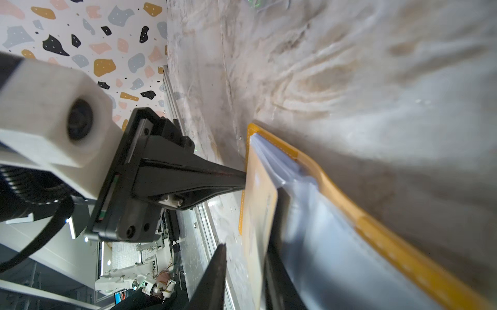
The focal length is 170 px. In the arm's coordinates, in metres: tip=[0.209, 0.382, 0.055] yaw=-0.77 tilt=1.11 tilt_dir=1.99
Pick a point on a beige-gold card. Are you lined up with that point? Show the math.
Beige-gold card: at (254, 221)
Spot straight below the gripper: (291, 233)
Gap right in the picture ≈ -0.005 m
Gap up in the picture ≈ 0.011 m
Picture right, in the arm's axes = (cos(yaw), sin(yaw)) = (cos(-0.77), sin(-0.77)) = (0.718, -0.696)
Picture up, in the arm's axes = (-sin(yaw), cos(yaw)) = (0.696, 0.718)
Move = gap right * picture right + gap up * picture up = -0.005 * (0.718, -0.696) + 0.011 * (0.696, 0.718) = (0.004, 0.011) m
Goal = tip + move = (0.209, 0.382) + (0.004, 0.011) = (0.213, 0.393) m
Distance to move = sqrt(0.004^2 + 0.011^2) = 0.012 m
Lined up (within 0.02 m)? 0.012 < 0.02, so yes
